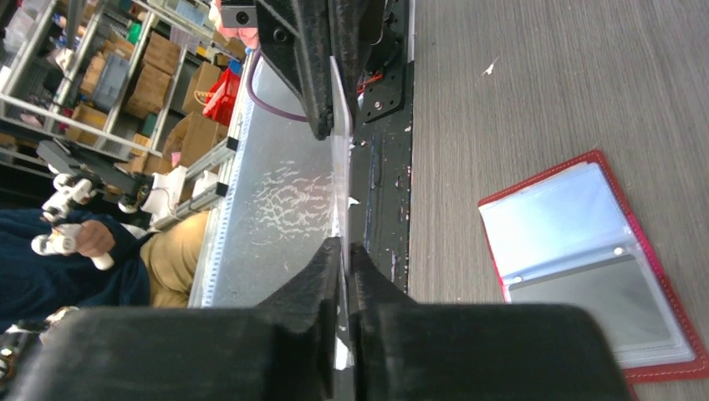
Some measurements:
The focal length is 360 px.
left/right shift for the red card holder at <692, 369>	Right by 19.5 centimeters
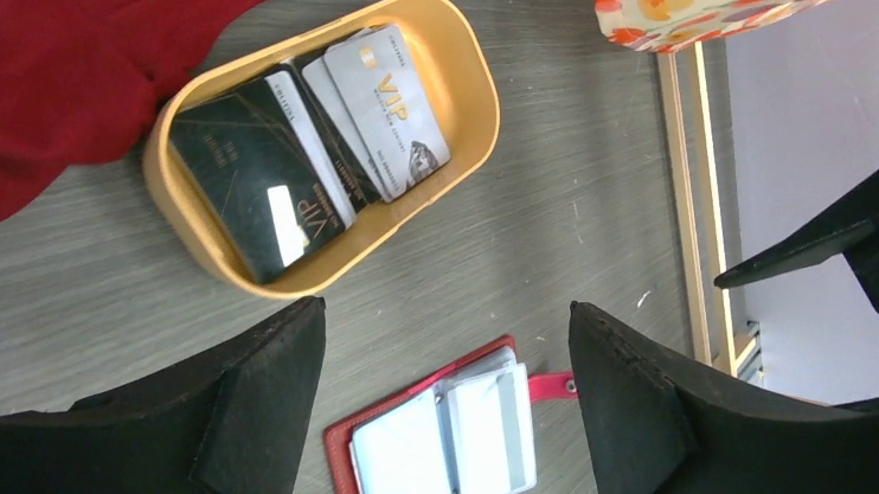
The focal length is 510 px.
left/right shift for the red card holder at <340, 430>	Left by 6.1 centimeters
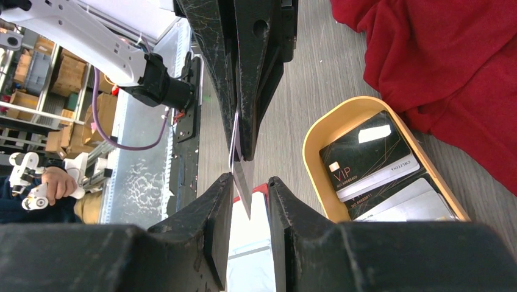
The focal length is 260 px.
left/right shift for the tan tray at <349, 115>	Right by 10.4 centimeters
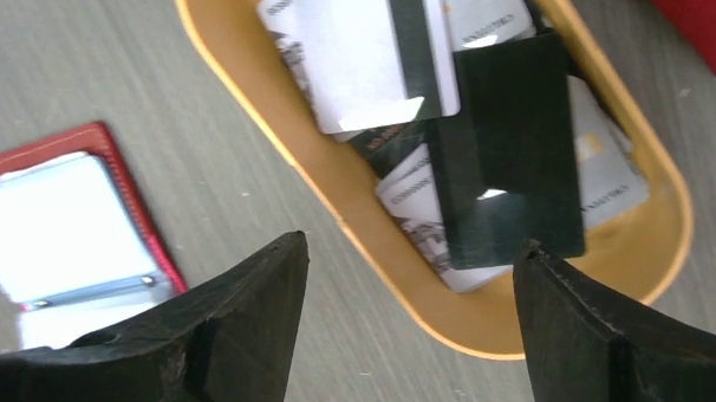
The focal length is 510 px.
left/right shift for the red card holder at <88, 137>	Left by 14.8 centimeters
